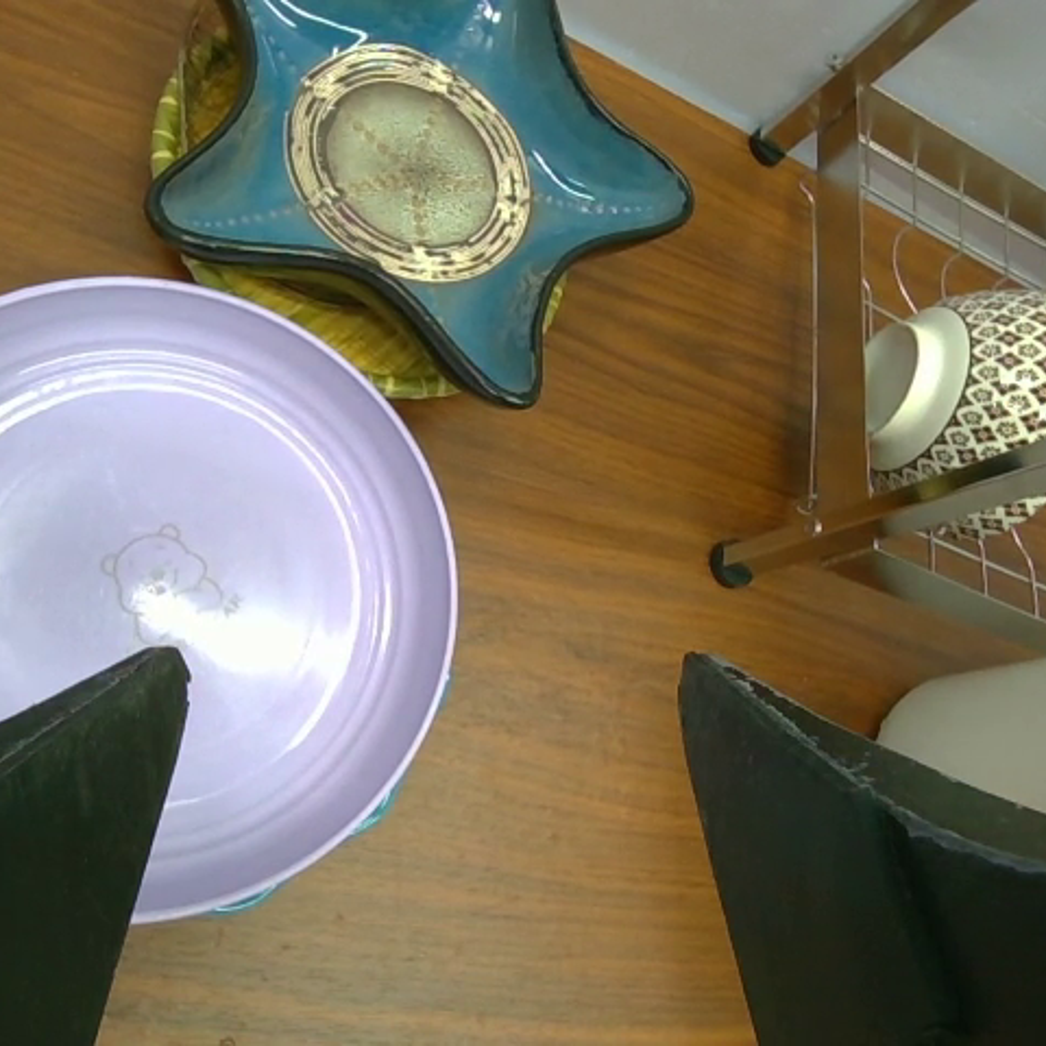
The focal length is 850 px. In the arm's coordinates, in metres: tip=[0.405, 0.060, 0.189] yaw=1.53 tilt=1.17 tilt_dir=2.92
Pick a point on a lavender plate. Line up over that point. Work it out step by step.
Lavender plate: at (99, 469)
Where the gripper would land: (262, 722)
Gap right in the image ≈ -0.060 m
Gap up in the image ≈ 0.079 m
Image right, in the arm's axes = (cos(yaw), sin(yaw)) = (cos(1.53), sin(1.53)) = (0.041, 0.999)
Image up, in the arm's axes = (-sin(yaw), cos(yaw)) = (-0.999, 0.041)
Move = gap right × image right + gap up × image up = -0.060 × (0.041, 0.999) + 0.079 × (-0.999, 0.041) = (-0.081, -0.057) m
Goal = tip + move = (0.405, 0.060) + (-0.081, -0.057) = (0.324, 0.003) m
Distance to move = √((-0.081)² + (-0.057)²) = 0.099 m
Lined up already (within 0.02 m)? 0.099 ≥ 0.02, so no
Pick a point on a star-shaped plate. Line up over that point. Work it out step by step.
Star-shaped plate: at (417, 151)
Where the gripper would land: (262, 722)
Gap right in the image ≈ 0.042 m
Gap up in the image ≈ 0.227 m
Image right, in the arm's axes = (cos(yaw), sin(yaw)) = (cos(1.53), sin(1.53)) = (0.041, 0.999)
Image up, in the arm's axes = (-sin(yaw), cos(yaw)) = (-0.999, 0.041)
Move = gap right × image right + gap up × image up = 0.042 × (0.041, 0.999) + 0.227 × (-0.999, 0.041) = (-0.225, 0.051) m
Goal = tip + move = (0.405, 0.060) + (-0.225, 0.051) = (0.180, 0.111) m
Distance to move = √((-0.225)² + 0.051²) = 0.231 m
Lined up already (within 0.02 m)? 0.231 ≥ 0.02, so no
